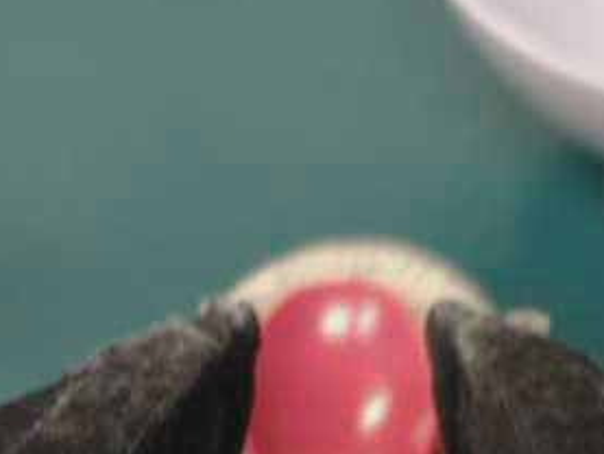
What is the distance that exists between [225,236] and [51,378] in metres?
0.054

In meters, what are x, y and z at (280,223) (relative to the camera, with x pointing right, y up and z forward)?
(-0.005, 0.001, 0.337)

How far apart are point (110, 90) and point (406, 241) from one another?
10.1cm

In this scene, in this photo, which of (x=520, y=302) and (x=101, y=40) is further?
(x=101, y=40)

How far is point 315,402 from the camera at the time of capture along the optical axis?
0.267 meters

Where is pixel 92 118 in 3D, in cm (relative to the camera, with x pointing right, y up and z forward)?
(-5.5, 2.8, 37.5)

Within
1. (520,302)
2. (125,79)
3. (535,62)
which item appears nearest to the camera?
(535,62)

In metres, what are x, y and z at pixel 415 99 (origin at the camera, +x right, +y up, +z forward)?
(0.029, 0.033, 0.365)

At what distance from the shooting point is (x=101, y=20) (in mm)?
407

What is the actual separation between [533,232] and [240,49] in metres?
0.107

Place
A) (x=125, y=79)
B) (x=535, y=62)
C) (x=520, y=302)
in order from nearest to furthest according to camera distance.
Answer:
(x=535, y=62) < (x=520, y=302) < (x=125, y=79)

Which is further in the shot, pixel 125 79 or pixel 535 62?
pixel 125 79

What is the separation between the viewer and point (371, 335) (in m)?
0.270

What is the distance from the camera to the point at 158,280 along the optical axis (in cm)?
32.9

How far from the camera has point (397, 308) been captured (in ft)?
0.887

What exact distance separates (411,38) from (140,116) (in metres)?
0.075

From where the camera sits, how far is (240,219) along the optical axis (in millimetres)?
340

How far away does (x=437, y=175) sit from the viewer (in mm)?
343

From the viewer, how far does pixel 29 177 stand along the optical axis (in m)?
0.362

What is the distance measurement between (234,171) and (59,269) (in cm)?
5.0

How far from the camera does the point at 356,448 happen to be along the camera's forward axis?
0.259 m

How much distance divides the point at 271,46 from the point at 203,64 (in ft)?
0.062
